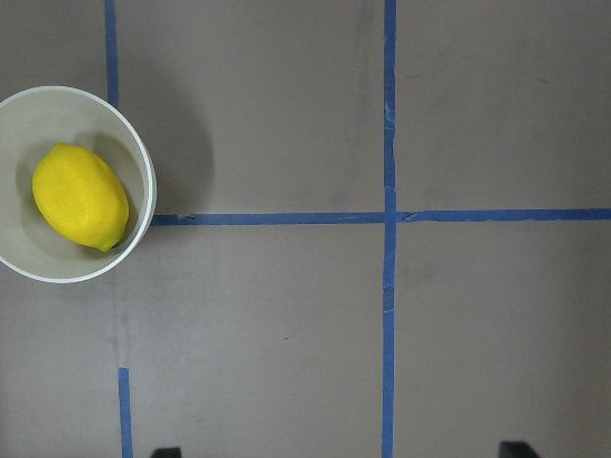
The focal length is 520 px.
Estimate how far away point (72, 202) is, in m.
0.411
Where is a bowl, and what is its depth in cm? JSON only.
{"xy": [36, 118], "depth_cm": 41.9}
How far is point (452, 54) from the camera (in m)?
0.444
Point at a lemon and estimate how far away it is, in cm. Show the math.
Position in the image: (78, 195)
Opposite edges: (41, 161), (122, 233)
Size in the image = sqrt((122 - 41)**2 + (233 - 161)**2) = 108 px
True size ~ 8.4 cm
Distance = focal length * true size / size in the image = 520 * 8.4 / 108 = 40.4 cm
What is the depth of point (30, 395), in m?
0.491
